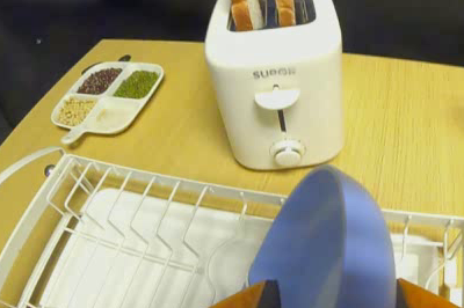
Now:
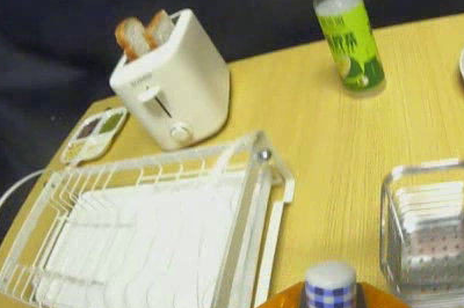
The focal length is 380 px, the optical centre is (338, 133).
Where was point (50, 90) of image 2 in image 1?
[46, 9]
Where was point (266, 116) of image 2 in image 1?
[393, 151]
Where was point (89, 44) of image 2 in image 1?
out of view
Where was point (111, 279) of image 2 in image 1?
out of view
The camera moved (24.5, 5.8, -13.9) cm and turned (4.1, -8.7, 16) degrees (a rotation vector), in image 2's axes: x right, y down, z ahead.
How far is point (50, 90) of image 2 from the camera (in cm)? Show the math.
Match in image 1: (46, 9)
Lens distortion: too large to triangulate
Depth by eye ~ 84.9 cm
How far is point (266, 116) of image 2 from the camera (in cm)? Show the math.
Match in image 1: (393, 151)
Lens distortion: small
With the camera's turn undone = (393, 151) rotated by (-4.1, 8.7, -16) degrees = (460, 154)
Parallax in x = 460 - 266 = 194 px
Pixels from centre = 460 - 338 = 122 px
Depth = (focal length * move right - pixels from centre * move ahead) / parallax = (380 * 24.5 - 122 * (-13.9)) / 194 = (9310 - (-1695.8)) / 194 = 11005.8 / 194 = 56.7 cm
